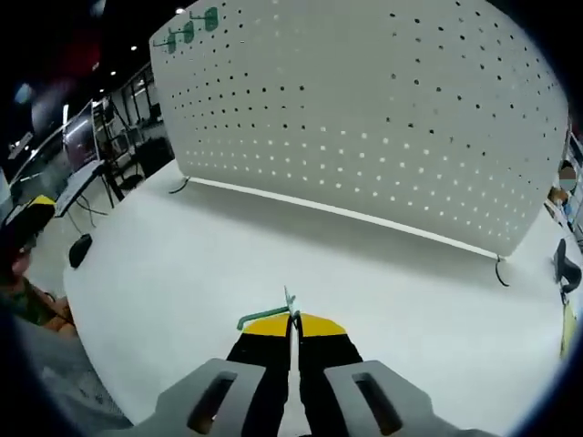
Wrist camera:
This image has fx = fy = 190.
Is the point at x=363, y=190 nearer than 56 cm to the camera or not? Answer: Yes
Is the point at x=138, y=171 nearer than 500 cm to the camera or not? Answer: Yes
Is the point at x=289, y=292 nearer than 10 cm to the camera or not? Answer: No
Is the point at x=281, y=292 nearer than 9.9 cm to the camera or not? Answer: No
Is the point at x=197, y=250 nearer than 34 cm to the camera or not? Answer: Yes
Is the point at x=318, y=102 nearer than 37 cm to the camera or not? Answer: Yes
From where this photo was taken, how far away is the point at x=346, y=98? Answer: Approx. 17.5 cm
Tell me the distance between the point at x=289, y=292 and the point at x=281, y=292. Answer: Approx. 0.8 cm
